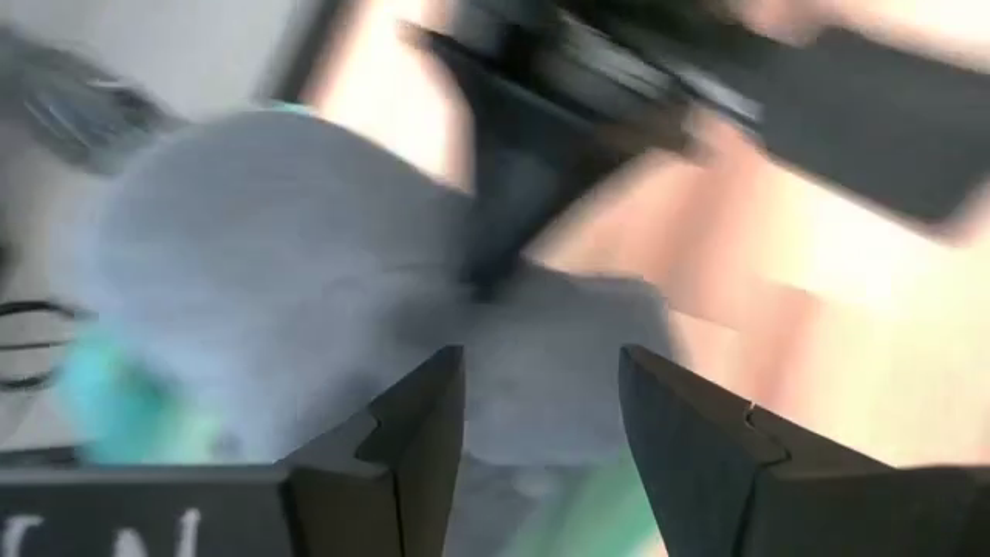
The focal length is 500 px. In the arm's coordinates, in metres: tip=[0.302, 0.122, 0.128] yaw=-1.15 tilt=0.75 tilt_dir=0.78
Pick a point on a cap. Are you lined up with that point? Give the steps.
Cap: at (279, 265)
Going straight down, the gripper lands at: (613, 420)
Gap right in the picture ~ -0.105 m
Gap up in the picture ~ 0.049 m
Picture right, in the arm's axes = (cos(yaw), sin(yaw)) = (cos(-1.15), sin(-1.15)) = (0.408, -0.913)
Picture up, in the arm's axes = (-sin(yaw), cos(yaw)) = (0.913, 0.408)
Move = gap right * picture right + gap up * picture up = -0.105 * (0.408, -0.913) + 0.049 * (0.913, 0.408) = (0.002, 0.116) m
Target = tip + move = (0.302, 0.122) + (0.002, 0.116) = (0.304, 0.238) m
Distance to move = sqrt(0.002**2 + 0.116**2) = 0.116 m
Lined up (within 0.02 m)? 0.116 >= 0.02, so no
